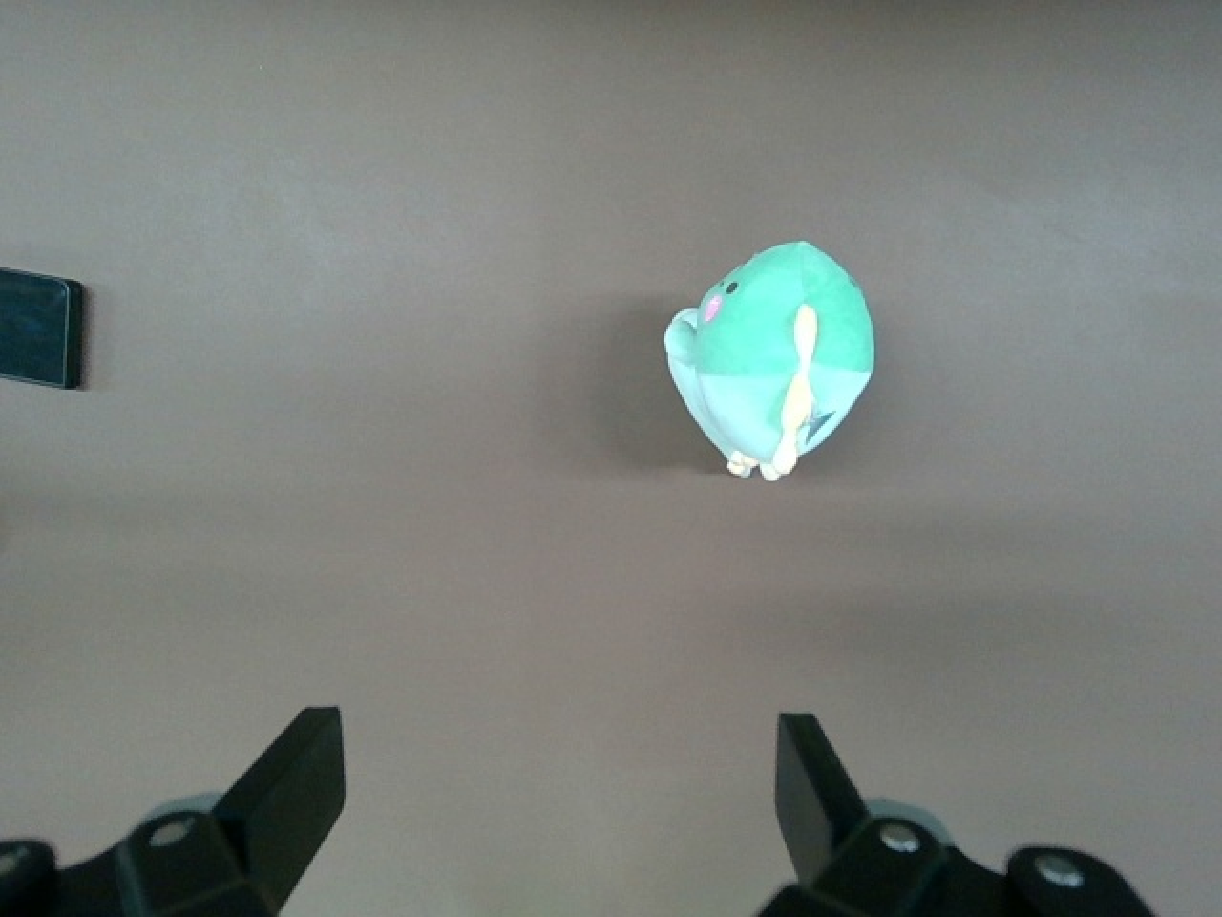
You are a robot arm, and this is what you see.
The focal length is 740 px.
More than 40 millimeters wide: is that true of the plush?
Yes.
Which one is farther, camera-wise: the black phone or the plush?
The black phone.
